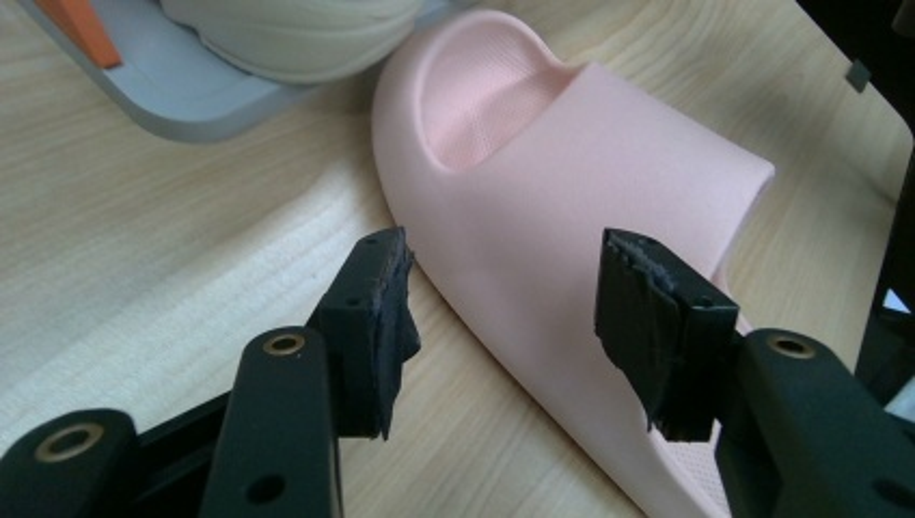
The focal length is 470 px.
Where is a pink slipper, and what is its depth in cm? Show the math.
Pixel: (531, 156)
Opposite edges: (490, 351), (714, 133)
Size in pixels = sqrt((714 - 490)**2 + (351 - 133)**2) = 313 px
Physical size ~ 10.5 cm
Distance = focal length * physical size / size in pixels = 470 * 10.5 / 313 = 15.8 cm
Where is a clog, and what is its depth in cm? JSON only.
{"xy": [294, 39], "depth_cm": 14.9}
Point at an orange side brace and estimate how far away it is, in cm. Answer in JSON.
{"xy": [85, 37], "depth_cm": 13.8}
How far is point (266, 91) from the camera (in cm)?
16.5
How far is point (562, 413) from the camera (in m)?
0.16
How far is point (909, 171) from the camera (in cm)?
40.3
